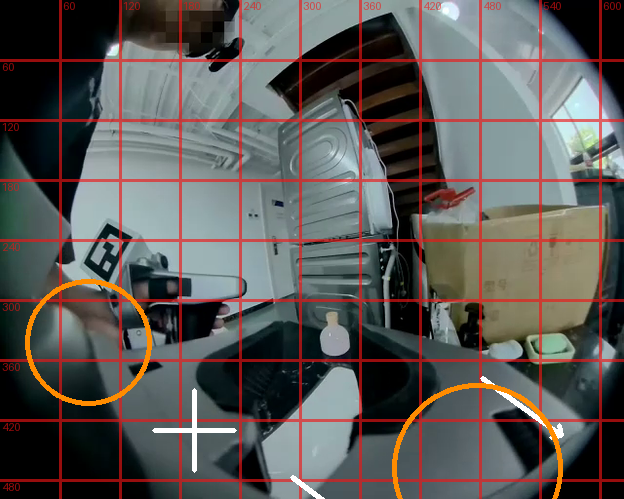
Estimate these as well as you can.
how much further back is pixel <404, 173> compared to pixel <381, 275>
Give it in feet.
3.1
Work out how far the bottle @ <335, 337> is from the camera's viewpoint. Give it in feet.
1.1
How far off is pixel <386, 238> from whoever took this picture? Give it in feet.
2.0
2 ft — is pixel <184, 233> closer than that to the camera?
nope
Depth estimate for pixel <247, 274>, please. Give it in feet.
6.8
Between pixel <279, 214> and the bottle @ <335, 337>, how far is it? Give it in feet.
8.4
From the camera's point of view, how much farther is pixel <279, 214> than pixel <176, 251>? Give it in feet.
4.2
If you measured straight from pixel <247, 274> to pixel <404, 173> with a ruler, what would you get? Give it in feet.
8.3
